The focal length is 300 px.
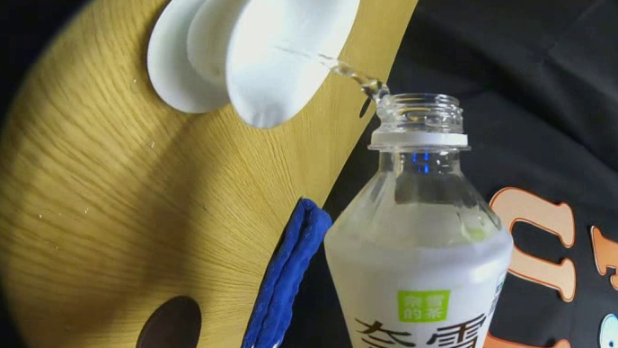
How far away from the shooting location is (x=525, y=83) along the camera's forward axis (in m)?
0.696

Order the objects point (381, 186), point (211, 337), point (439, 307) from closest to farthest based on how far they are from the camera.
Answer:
1. point (439, 307)
2. point (381, 186)
3. point (211, 337)

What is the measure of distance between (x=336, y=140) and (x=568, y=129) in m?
0.865

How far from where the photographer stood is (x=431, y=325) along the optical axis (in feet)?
0.190

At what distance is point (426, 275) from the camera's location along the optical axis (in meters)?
0.056

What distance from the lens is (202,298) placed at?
21.1cm

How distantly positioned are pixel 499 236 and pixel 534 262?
27.32 inches

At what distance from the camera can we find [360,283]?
66 millimetres

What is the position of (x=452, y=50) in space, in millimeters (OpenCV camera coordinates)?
(399, -463, 754)

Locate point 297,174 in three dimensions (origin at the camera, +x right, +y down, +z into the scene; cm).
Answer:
(-1.4, 0.1, 36.3)

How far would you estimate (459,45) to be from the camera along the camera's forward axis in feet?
2.448

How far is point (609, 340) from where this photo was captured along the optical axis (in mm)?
354

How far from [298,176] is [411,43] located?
0.702 metres

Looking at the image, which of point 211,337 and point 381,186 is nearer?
point 381,186

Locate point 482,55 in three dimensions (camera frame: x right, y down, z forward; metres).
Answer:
(0.494, -0.460, 0.725)

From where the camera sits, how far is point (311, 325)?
485 mm

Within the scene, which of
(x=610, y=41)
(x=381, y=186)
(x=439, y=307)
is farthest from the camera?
(x=610, y=41)

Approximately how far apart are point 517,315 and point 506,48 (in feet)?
3.032

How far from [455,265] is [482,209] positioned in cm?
2.3

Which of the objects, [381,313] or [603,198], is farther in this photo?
[603,198]

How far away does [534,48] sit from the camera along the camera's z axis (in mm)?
684

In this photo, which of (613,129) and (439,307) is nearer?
(439,307)

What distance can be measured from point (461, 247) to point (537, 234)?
0.752 m
